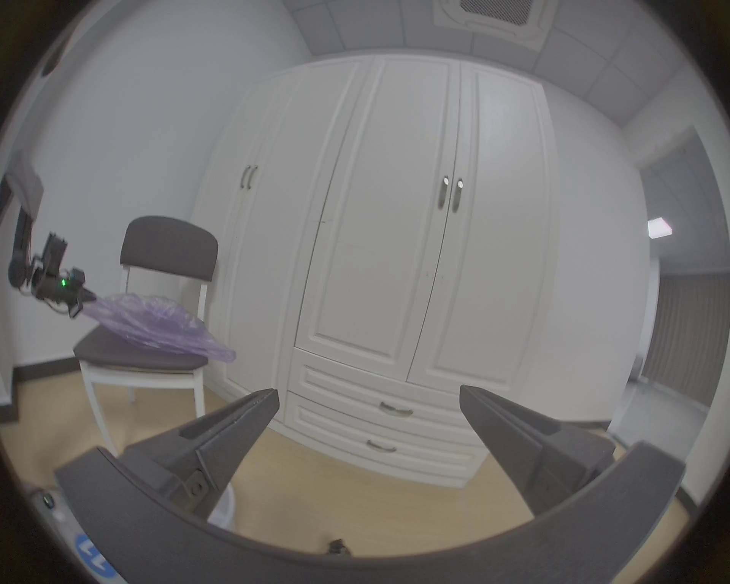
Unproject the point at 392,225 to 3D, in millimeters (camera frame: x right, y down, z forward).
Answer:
(84, -205, 585)

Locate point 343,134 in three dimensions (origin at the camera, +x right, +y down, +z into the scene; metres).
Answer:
(-0.079, -0.581, 0.608)

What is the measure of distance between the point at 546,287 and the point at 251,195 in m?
1.130

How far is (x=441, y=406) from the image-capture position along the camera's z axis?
0.557 meters

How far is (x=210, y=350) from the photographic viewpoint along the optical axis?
43.8cm

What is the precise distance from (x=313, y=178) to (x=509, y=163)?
68.3cm

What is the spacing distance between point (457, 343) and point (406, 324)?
0.167m

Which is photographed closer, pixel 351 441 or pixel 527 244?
pixel 527 244

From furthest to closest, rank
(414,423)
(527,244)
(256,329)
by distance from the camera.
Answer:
1. (256,329)
2. (414,423)
3. (527,244)

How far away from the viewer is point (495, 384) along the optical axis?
20.71 inches

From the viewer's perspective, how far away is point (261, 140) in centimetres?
68.6

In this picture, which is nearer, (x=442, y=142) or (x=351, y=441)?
(x=442, y=142)

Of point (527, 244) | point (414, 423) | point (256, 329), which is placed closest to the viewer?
point (527, 244)

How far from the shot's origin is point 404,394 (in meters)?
0.582

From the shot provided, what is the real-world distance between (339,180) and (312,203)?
11.9cm

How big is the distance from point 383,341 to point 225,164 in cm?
108.4

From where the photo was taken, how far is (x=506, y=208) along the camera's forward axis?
0.508 metres

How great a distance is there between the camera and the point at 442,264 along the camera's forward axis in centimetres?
55.8

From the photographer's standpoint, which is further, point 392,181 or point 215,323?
point 215,323

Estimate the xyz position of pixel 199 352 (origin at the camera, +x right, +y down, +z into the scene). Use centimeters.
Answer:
(-43.6, 15.8, 41.0)

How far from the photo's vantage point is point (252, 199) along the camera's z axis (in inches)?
27.21

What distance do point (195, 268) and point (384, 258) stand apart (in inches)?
27.97

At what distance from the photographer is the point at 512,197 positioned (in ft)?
1.646
